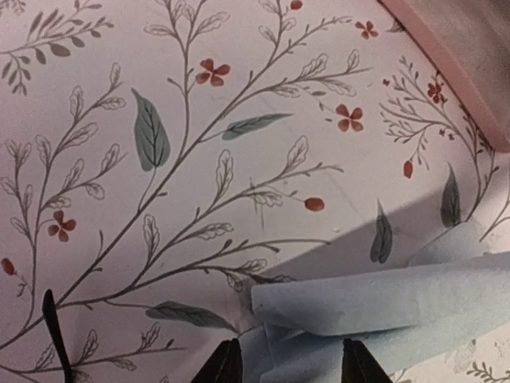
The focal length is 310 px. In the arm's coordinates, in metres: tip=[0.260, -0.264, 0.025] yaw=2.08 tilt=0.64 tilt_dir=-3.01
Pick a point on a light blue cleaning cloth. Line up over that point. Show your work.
Light blue cleaning cloth: pixel (413, 314)
Spot straight below the gripper: (279, 338)
Error right in the picture ≈ 0.041 m
Error up in the picture ≈ 0.012 m
Picture right, in the arm's axes = (cos(yaw), sin(yaw)) = (cos(2.08), sin(2.08)) = (-0.487, 0.873)
Picture up, in the arm's axes = (-sin(yaw), cos(yaw)) = (-0.873, -0.487)
Move = error right · picture right + error up · picture up = 0.041 · (-0.487, 0.873) + 0.012 · (-0.873, -0.487) = (-0.030, 0.030) m
Goal = tip + move = (0.260, -0.264) + (-0.030, 0.030) = (0.230, -0.234) m
Length of the move = √((-0.030)² + 0.030²) = 0.042 m
Lined up to begin with (within 0.02 m)? 0.042 ≥ 0.02, so no
